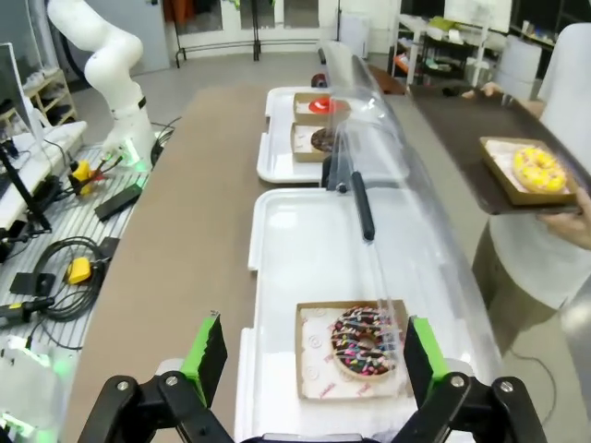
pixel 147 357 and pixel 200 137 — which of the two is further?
pixel 200 137

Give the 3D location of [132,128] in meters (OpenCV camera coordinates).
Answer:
(-0.494, -0.304, 0.893)

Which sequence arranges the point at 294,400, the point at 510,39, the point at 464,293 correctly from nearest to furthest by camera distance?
1. the point at 464,293
2. the point at 294,400
3. the point at 510,39

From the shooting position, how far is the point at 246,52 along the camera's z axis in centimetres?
393.6

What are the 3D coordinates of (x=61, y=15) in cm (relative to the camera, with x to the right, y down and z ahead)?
(-61.7, -56.3, 58.2)

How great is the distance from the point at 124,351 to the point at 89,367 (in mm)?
64

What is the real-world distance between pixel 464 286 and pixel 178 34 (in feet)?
15.085

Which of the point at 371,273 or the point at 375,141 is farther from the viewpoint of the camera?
the point at 371,273

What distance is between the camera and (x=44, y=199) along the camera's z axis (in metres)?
0.814

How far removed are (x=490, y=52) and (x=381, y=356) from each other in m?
3.231

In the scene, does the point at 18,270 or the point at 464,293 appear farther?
the point at 18,270

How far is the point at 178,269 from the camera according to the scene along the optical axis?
0.515m

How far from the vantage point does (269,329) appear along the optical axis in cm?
43.6

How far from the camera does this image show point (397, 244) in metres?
0.306

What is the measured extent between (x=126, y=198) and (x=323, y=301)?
0.662m

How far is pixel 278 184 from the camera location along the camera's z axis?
65.9 centimetres

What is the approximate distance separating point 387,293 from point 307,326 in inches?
7.55

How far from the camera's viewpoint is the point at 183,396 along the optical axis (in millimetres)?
84

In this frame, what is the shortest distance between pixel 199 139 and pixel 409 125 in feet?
6.975

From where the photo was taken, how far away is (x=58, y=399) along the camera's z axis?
0.456 metres

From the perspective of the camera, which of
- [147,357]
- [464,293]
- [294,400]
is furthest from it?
[147,357]

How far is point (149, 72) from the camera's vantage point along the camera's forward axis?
366.2cm

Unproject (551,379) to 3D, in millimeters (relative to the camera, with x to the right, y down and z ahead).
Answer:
(1155, 680, 1078)
